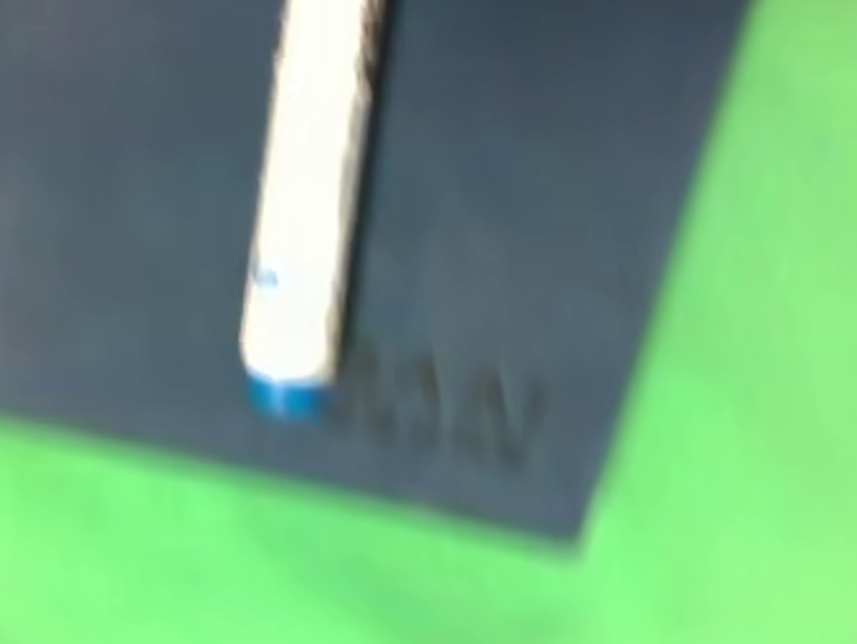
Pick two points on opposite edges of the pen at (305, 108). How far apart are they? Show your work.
True size ≈ 1.8 cm
Edge pixels: (269, 104), (369, 117)
Size in the image = √((369 − 269)² + (117 − 104)²) = 101 px
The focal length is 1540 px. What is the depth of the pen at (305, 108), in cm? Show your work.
Distance = focal length × true size / size in the image = 1540 × 1.8 / 101 = 27.4 cm
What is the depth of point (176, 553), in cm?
31.6
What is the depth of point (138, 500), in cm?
31.3
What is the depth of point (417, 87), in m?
0.277
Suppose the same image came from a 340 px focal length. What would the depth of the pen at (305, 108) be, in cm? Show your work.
Distance = focal length × true size / size in the image = 340 × 1.8 / 101 = 6.1 cm
